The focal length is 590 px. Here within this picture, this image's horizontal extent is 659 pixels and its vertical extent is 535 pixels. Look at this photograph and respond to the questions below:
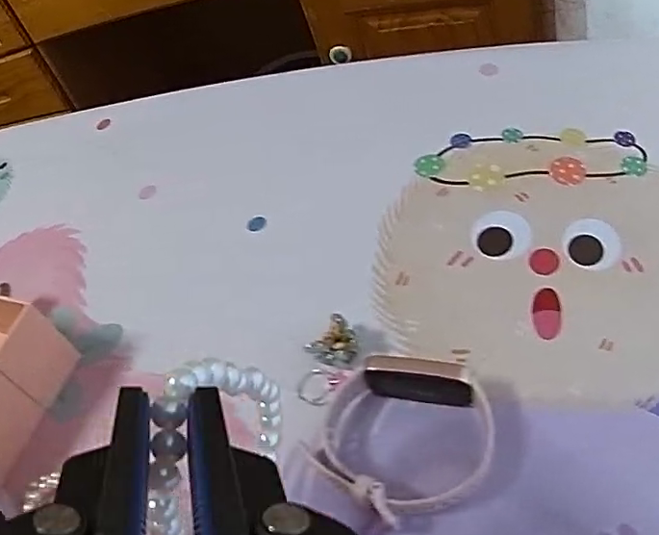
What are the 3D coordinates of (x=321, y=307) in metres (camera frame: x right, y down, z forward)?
(-0.003, 0.019, 0.276)

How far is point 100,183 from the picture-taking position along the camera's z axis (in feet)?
1.26

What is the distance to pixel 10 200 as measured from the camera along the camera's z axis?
404 millimetres

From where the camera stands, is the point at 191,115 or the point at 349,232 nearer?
the point at 349,232

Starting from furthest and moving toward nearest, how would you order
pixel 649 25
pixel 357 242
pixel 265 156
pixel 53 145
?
pixel 53 145, pixel 649 25, pixel 265 156, pixel 357 242

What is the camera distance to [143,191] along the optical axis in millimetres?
365

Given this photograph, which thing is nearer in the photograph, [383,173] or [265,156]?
[383,173]

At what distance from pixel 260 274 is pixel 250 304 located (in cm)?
1.8

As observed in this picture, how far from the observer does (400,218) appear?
11.77 inches

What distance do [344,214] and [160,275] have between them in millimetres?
106

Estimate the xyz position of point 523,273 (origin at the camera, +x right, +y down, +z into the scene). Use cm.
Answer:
(9.0, 0.3, 26.1)

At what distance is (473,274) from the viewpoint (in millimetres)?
267

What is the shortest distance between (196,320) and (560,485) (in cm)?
18.7

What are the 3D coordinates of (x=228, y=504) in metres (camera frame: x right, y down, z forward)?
(-0.014, 0.036, 0.085)

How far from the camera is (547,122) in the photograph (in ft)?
1.04

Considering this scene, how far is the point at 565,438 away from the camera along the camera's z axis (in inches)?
8.26

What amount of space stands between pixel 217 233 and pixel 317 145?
8.2cm

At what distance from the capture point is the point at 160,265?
31.9 centimetres

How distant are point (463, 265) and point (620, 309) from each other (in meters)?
0.08

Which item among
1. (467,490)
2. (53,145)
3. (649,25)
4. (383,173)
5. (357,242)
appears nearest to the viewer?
(467,490)

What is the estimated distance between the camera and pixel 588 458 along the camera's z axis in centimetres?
20.2

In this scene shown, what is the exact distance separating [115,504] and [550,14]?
84.8 centimetres

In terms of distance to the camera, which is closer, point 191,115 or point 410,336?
point 410,336
